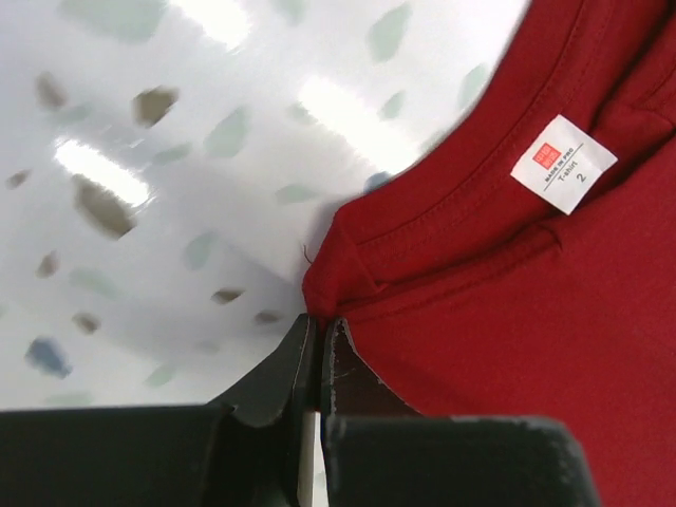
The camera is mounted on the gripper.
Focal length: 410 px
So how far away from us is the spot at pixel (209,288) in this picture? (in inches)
5.4 in
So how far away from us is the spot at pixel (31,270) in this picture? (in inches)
4.8 in
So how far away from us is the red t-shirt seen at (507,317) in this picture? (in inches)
6.3 in
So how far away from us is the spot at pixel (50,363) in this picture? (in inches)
5.3 in
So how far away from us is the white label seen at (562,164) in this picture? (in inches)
5.6 in
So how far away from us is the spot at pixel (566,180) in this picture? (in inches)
5.7 in
